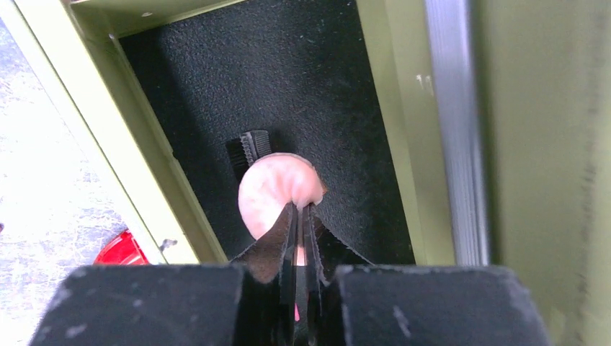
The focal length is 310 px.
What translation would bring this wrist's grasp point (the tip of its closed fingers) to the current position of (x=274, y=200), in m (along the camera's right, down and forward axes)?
(-0.012, -0.004, -0.005)

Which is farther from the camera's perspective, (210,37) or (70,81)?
(210,37)

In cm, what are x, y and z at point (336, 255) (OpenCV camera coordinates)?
(0.9, 2.2, 8.3)

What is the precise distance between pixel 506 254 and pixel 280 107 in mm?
132

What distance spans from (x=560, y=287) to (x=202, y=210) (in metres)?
0.16

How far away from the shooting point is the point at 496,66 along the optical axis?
6.6 centimetres

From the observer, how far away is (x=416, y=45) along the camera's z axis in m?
0.11

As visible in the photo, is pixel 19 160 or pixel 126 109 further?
pixel 19 160

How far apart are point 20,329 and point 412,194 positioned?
256 mm

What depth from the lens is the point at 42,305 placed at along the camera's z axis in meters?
0.18

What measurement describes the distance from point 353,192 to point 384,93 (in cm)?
6.6

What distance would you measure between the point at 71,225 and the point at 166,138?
0.264 ft

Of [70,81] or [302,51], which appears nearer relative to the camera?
[70,81]

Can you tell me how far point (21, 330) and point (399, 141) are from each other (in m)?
0.26

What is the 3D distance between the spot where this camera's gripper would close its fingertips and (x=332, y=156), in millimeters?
58

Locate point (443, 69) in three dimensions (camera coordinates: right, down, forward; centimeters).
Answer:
(3.6, -2.7, 8.1)

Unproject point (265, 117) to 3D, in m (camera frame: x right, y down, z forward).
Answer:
(-0.022, -0.032, 0.178)

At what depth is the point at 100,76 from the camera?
0.320 ft

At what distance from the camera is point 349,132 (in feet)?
0.64

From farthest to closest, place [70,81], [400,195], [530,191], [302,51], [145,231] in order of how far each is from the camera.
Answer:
1. [400,195]
2. [302,51]
3. [145,231]
4. [70,81]
5. [530,191]

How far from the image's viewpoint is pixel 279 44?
0.17 metres

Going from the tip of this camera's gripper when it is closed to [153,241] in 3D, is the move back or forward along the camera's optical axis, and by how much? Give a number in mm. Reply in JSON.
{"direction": "back", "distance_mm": 32}

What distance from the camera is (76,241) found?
181 mm

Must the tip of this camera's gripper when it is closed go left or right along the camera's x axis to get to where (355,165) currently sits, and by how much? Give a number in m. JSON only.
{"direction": "right", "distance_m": 0.035}

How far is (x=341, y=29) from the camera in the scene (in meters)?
0.18

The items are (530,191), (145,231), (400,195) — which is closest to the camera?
(530,191)

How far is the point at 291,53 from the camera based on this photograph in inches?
6.79
